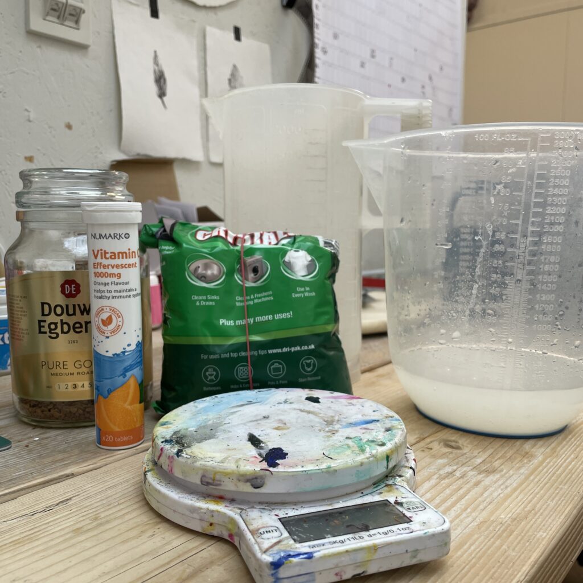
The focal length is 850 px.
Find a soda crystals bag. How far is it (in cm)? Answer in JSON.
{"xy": [266, 303], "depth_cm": 57.4}
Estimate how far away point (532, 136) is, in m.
0.512
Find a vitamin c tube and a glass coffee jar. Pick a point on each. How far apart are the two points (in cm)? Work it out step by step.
Vitamin c tube: pixel (116, 321), depth ~ 51.1 cm
Glass coffee jar: pixel (58, 296), depth ~ 54.4 cm
Offset in the image plane ~ 4.6 cm
Depth offset = 54.4 - 51.1 = 3.3 cm
Distance = sqrt(offset in the image plane**2 + depth offset**2) = sqrt(4.6**2 + 3.3**2) = 5.7 cm
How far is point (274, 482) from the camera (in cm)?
43.6
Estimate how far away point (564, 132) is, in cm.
51.0
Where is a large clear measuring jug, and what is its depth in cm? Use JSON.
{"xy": [303, 172], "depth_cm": 63.9}
